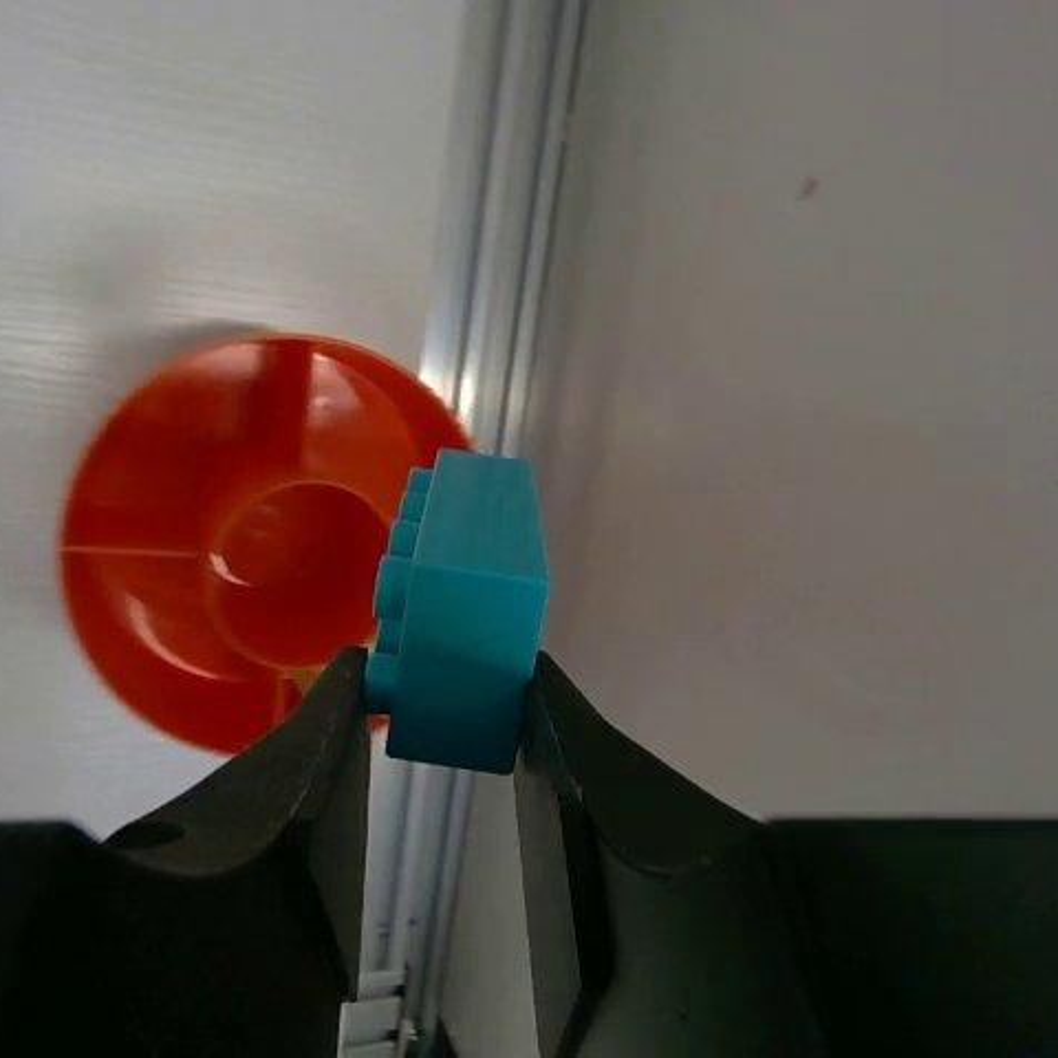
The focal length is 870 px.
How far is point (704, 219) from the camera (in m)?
0.32
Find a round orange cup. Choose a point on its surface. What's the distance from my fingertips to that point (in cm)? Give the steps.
Where the fingertips would meet: at (442, 666), depth: about 14.9 cm
Round orange cup: at (234, 497), depth: about 27.9 cm
Ahead = object depth - fingertip depth = 27.9 - 14.9 = 13.0 cm
Right of the fingertips: about -6.9 cm
Down from the fingertips: about -3.5 cm
Straight-line distance = sqrt(ahead^2 + right^2 + down^2) = sqrt(13.0^2 + (-6.9)^2 + (-3.5)^2) = 15.1 cm
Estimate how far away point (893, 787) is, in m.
0.24
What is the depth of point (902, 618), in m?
0.24
